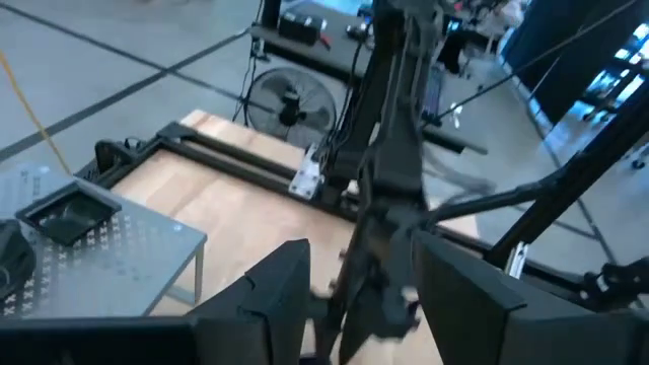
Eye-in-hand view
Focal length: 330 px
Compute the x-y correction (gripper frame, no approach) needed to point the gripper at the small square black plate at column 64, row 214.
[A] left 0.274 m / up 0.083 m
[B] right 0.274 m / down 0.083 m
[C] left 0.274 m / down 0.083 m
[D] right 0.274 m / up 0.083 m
[C]
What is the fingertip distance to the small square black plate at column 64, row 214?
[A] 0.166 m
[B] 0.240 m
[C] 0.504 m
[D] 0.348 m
[D]
